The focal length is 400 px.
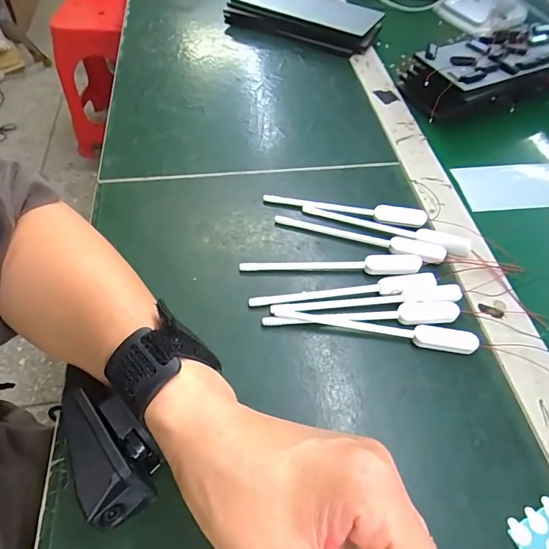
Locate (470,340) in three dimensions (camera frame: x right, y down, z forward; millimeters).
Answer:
(140, 47, 286)

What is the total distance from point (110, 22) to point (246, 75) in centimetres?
104.0

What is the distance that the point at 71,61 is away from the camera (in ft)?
4.169

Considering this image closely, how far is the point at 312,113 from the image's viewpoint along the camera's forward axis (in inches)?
17.87

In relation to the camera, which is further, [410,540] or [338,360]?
[338,360]

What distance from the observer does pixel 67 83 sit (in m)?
1.275

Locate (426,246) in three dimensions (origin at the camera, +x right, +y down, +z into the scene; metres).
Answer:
(0.126, -0.023, 0.334)

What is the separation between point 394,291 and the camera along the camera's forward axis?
1.014 ft

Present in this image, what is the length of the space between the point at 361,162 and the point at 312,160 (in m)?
0.051

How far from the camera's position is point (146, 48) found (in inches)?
20.98

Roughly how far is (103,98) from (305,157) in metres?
1.448

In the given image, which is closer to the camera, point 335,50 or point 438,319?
point 438,319

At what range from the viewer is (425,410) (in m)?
0.267

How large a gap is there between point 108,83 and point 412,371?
161.0 centimetres

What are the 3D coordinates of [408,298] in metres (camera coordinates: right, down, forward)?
(0.102, 0.018, 0.305)

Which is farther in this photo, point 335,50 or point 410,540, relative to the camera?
point 335,50

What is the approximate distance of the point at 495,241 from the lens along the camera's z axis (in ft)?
1.157

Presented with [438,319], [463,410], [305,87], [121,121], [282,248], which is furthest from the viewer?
[305,87]

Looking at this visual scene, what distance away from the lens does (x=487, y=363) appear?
0.287 meters

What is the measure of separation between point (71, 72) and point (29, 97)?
0.623 m

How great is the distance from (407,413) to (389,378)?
0.083ft

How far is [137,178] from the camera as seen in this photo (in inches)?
15.07

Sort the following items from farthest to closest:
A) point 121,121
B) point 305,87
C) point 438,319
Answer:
point 305,87, point 121,121, point 438,319
